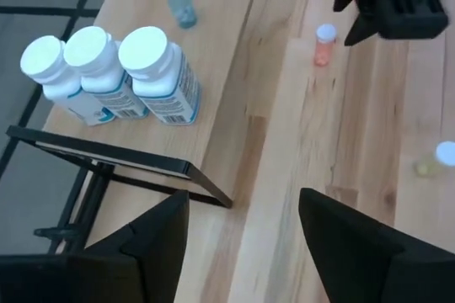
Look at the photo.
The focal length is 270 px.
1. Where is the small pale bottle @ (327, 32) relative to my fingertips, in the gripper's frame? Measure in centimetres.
It's 14 centimetres to the right, 9 centimetres up and 30 centimetres forward in the gripper's frame.
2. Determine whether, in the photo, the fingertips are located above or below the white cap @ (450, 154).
In the photo, the fingertips are below the white cap @ (450, 154).
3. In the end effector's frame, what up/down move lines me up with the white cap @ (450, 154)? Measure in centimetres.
For the arm to point straight at the white cap @ (450, 154), its up/down shift in the end effector's frame is 4 centimetres down.
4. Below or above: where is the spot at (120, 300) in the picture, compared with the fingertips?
The spot at (120, 300) appears below the fingertips in the picture.
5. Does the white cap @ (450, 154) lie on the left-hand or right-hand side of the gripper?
I'd say right.
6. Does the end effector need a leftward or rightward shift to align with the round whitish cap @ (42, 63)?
Left for the round whitish cap @ (42, 63).
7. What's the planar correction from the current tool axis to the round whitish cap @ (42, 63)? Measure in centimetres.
In the tool frame, pointing the fingers straight at the round whitish cap @ (42, 63) calls for a shift of 15 centimetres to the left and 5 centimetres up.
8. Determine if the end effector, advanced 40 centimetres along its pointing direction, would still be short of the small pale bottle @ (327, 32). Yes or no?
No.
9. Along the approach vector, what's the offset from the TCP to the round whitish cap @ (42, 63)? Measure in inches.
About 5 inches along the axis.
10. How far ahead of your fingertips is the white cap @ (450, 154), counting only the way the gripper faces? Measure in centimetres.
It's 17 centimetres.
